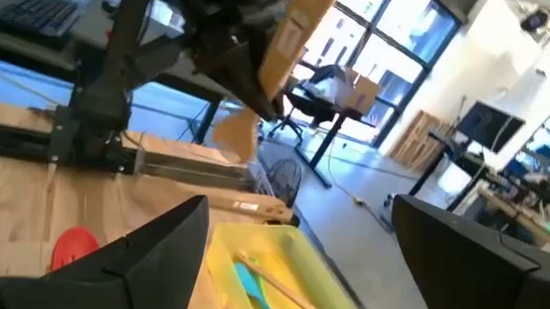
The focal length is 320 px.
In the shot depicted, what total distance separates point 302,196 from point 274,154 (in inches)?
24.39

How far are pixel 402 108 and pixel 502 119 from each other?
2.638 meters

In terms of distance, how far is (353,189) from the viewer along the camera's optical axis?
3847 millimetres

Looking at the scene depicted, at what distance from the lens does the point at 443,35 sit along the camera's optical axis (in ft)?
16.548

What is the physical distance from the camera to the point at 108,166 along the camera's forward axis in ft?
1.980

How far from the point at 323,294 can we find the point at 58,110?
0.642 meters

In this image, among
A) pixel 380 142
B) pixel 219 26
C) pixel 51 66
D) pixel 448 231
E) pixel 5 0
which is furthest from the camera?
pixel 380 142

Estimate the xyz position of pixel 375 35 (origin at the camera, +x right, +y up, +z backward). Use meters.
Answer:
(1.459, 1.733, -4.635)

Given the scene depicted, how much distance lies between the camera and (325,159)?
4.309 metres

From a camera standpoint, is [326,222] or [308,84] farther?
[308,84]

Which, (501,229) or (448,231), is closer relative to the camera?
(448,231)

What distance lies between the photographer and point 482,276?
6.8cm

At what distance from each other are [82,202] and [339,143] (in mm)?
4941

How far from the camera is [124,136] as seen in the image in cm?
70.4

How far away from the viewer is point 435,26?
4.899 m

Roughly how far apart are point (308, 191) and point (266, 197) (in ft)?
8.867

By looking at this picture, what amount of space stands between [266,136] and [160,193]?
3.227 meters

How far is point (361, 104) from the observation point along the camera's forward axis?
126.30 inches

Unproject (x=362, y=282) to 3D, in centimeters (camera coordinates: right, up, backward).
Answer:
(63.8, -93.4, -234.5)

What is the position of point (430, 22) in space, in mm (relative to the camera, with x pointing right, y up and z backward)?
(2360, 2012, -4834)

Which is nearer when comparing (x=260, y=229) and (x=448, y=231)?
(x=448, y=231)

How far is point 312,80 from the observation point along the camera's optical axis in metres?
3.515

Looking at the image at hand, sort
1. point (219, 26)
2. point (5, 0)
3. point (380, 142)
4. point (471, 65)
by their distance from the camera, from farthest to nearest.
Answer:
point (380, 142), point (471, 65), point (5, 0), point (219, 26)
